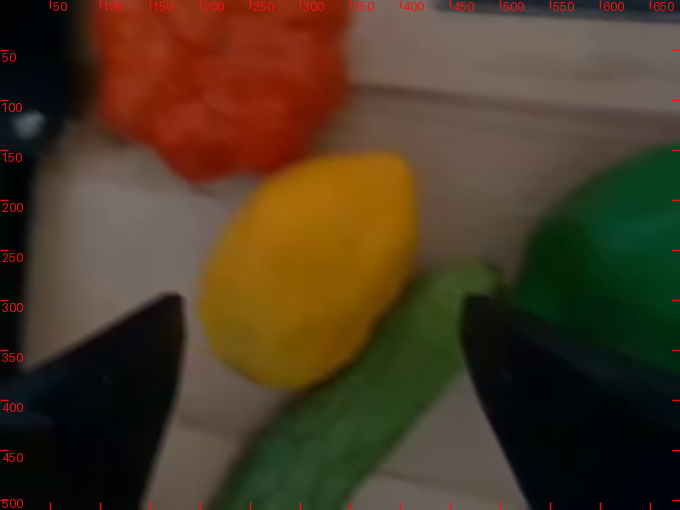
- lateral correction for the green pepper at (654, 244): right
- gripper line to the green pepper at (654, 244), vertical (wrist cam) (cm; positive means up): 1.4
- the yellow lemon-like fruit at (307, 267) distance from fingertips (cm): 3.3
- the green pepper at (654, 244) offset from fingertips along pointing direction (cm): 1.0
